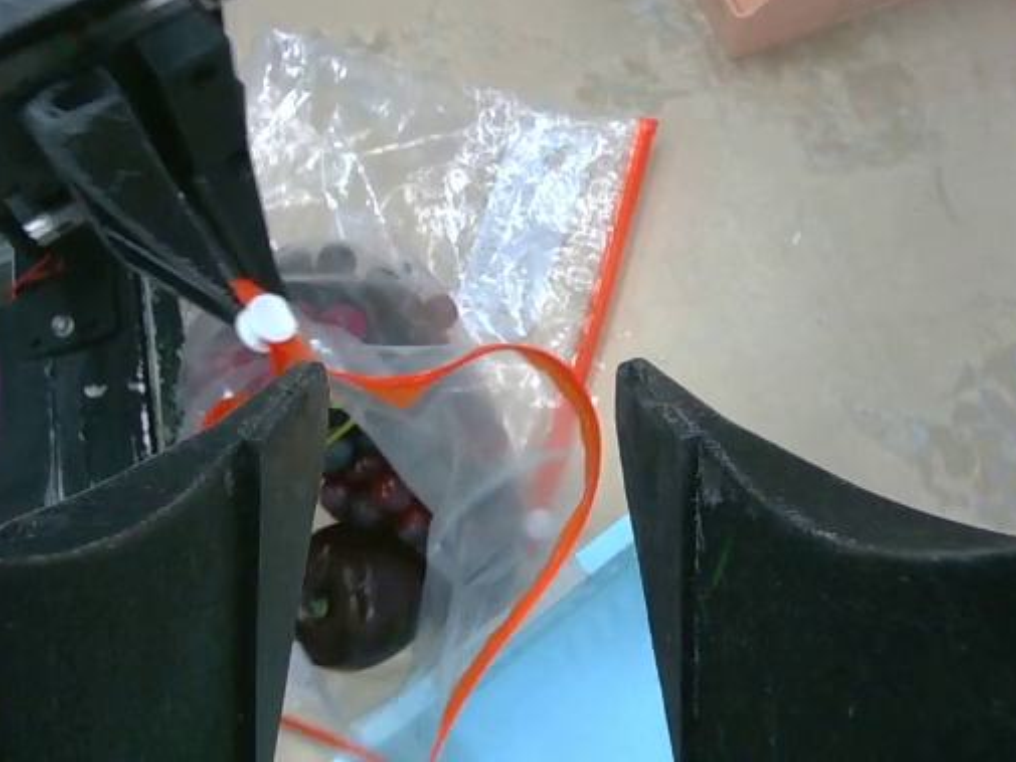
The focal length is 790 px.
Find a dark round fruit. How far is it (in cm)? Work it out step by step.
Position in the image: (363, 586)
Edge pixels: (349, 667), (372, 532)
Span in the image = sqrt((372 - 349)^2 + (667 - 532)^2) = 137 px
Actual span: about 5.4 cm
Distance = focal length * actual span / span in the image = 790 * 5.4 / 137 = 31.1 cm
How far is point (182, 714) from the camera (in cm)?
7.7
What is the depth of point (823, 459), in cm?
42.0
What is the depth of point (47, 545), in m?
0.064
